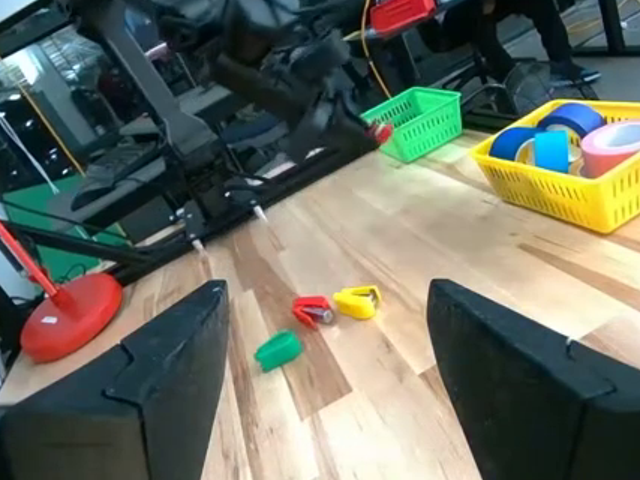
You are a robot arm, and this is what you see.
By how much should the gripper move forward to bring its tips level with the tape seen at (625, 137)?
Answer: Approximately 28.1 centimeters.
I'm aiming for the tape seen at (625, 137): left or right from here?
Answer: Right.
